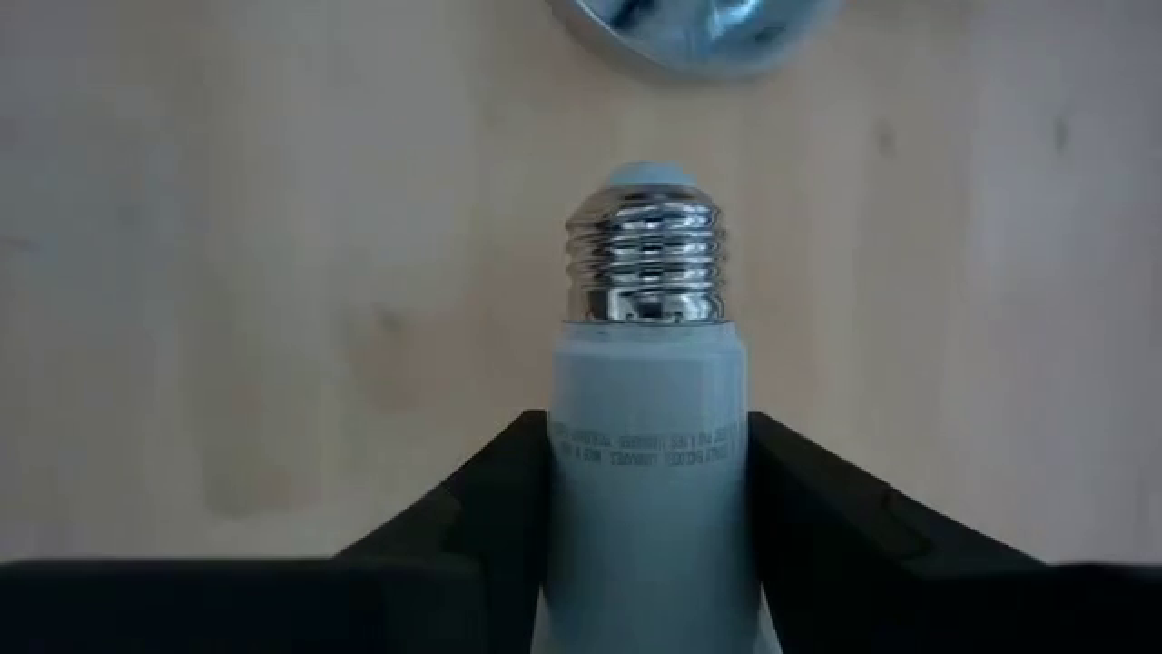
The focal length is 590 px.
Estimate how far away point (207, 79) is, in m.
0.18
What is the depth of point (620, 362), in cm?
8.6
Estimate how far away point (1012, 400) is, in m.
0.24
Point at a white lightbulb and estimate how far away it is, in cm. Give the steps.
Pixel: (650, 587)
Opposite edges: (551, 408), (745, 408)
Span in the image = 745 − 551 = 194 px
Actual span ≈ 3.0 cm
Distance from the camera = focal length × actual span ÷ span in the image = 590 × 3.0 ÷ 194 = 9.1 cm
